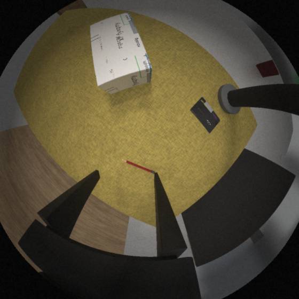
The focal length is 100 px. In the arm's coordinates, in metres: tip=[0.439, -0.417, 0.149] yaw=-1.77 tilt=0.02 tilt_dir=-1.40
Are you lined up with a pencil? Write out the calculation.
Pencil: pixel (139, 166)
Where the gripper would land: (133, 155)
Gap right in the image: about 0.015 m
Gap up in the image: about -0.030 m
Image right, in the arm's axes = (cos(yaw), sin(yaw)) = (cos(-1.77), sin(-1.77)) = (-0.198, -0.980)
Image up, in the arm's axes = (-sin(yaw), cos(yaw)) = (0.980, -0.198)
Move = gap right * image right + gap up * image up = 0.015 * (-0.198, -0.980) + (-0.030) * (0.980, -0.198) = (-0.032, -0.009) m
Goal = tip + move = (0.439, -0.417) + (-0.032, -0.009) = (0.407, -0.426) m
Length of the move = sqrt((-0.032)^2 + (-0.009)^2) = 0.033 m
Lined up (within 0.02 m)? 0.033 >= 0.02, so no
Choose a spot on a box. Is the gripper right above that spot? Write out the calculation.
Box: pixel (119, 54)
Where the gripper would land: (133, 155)
Gap right in the image: about -0.016 m
Gap up in the image: about 0.219 m
Image right, in the arm's axes = (cos(yaw), sin(yaw)) = (cos(-1.77), sin(-1.77)) = (-0.198, -0.980)
Image up, in the arm's axes = (-sin(yaw), cos(yaw)) = (0.980, -0.198)
Move = gap right * image right + gap up * image up = -0.016 * (-0.198, -0.980) + 0.219 * (0.980, -0.198) = (0.218, -0.028) m
Goal = tip + move = (0.439, -0.417) + (0.218, -0.028) = (0.657, -0.445) m
Length of the move = sqrt(0.218^2 + (-0.028)^2) = 0.220 m
Lined up (within 0.02 m)? 0.220 >= 0.02, so no
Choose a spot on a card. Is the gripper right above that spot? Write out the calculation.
Card: pixel (205, 115)
Where the gripper would land: (133, 155)
Gap right in the image: about 0.186 m
Gap up in the image: about 0.109 m
Image right, in the arm's axes = (cos(yaw), sin(yaw)) = (cos(-1.77), sin(-1.77)) = (-0.198, -0.980)
Image up, in the arm's axes = (-sin(yaw), cos(yaw)) = (0.980, -0.198)
Move = gap right * image right + gap up * image up = 0.186 * (-0.198, -0.980) + 0.109 * (0.980, -0.198) = (0.070, -0.204) m
Goal = tip + move = (0.439, -0.417) + (0.070, -0.204) = (0.509, -0.621) m
Length of the move = sqrt(0.070^2 + (-0.204)^2) = 0.216 m
Lined up (within 0.02 m)? 0.216 >= 0.02, so no
